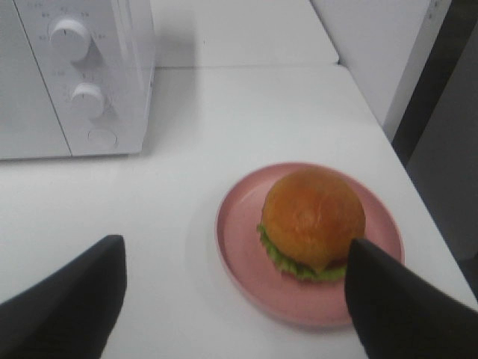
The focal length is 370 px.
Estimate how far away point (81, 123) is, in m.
0.469
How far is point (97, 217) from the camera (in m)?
0.461
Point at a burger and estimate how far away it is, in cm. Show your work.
Pixel: (314, 220)
Opposite edges: (287, 272), (335, 173)
Size in pixels = √((335 − 287)² + (272 − 173)²) = 110 px
Physical size ≈ 10.6 cm
Depth = focal length × physical size / size in pixels = 370 × 10.6 / 110 = 35.7 cm
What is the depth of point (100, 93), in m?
0.436
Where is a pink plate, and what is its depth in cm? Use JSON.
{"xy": [239, 225], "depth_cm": 42.6}
